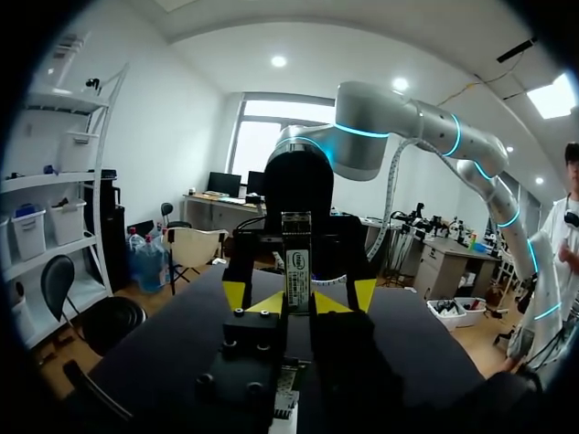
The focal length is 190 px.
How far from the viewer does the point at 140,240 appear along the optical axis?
54.17 inches

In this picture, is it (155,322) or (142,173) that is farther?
(142,173)

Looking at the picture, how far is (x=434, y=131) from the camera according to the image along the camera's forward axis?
241 mm

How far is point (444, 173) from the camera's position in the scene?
2343 mm

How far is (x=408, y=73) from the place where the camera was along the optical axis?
138.1cm

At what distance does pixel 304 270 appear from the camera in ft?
0.34

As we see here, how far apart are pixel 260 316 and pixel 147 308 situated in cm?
166.9

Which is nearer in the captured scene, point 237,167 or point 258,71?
point 258,71

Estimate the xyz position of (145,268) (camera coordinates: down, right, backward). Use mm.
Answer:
(430, -1243, -1276)

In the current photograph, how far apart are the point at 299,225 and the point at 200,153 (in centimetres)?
315.2

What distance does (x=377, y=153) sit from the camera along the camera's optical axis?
288 mm

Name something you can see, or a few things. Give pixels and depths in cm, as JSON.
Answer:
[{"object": "module", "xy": [297, 262], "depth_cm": 10.2}]

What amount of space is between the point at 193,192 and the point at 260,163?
1.20 m

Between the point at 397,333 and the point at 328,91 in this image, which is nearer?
the point at 397,333

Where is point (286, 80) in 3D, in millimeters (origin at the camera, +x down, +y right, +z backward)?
(-1994, -63, -2304)

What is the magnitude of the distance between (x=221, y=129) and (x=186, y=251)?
2615 mm

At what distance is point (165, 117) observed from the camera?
177.7 centimetres

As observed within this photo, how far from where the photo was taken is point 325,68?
1.81 m
